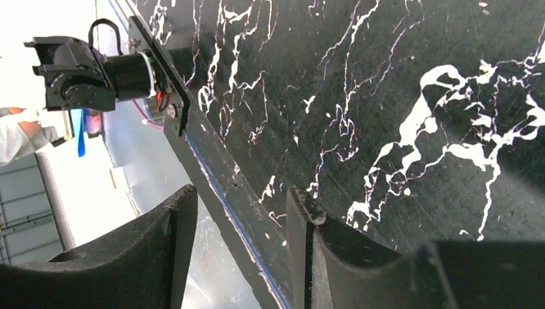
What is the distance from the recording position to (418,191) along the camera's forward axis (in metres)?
0.203

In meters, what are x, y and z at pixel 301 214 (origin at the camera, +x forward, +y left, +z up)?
(0.105, -0.008, -0.018)

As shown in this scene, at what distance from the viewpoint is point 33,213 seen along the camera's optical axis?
2.161m

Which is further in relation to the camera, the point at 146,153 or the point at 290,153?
the point at 146,153

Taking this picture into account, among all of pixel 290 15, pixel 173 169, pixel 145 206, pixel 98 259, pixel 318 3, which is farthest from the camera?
pixel 145 206

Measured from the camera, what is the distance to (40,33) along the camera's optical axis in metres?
0.656

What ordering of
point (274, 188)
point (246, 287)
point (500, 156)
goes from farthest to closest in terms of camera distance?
point (246, 287) > point (274, 188) > point (500, 156)

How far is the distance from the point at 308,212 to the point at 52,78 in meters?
0.396

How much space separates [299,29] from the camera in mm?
246

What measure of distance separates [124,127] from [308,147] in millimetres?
591

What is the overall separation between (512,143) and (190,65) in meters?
0.330

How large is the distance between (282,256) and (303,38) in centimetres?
20.7

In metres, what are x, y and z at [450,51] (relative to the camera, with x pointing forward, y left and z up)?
(0.169, -0.084, 0.049)

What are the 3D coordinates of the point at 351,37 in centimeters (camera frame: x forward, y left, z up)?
(21.3, -4.7, 7.0)

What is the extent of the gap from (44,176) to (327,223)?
270.5 centimetres

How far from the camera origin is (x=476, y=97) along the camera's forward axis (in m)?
0.165

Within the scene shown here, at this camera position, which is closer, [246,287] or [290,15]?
[290,15]

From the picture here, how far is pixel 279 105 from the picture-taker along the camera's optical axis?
0.941 ft

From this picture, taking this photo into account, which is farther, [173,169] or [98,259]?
[173,169]

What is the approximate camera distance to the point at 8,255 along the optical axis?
6.542 ft

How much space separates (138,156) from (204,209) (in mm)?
305

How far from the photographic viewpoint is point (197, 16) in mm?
358

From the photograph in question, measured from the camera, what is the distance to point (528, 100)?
0.491 feet
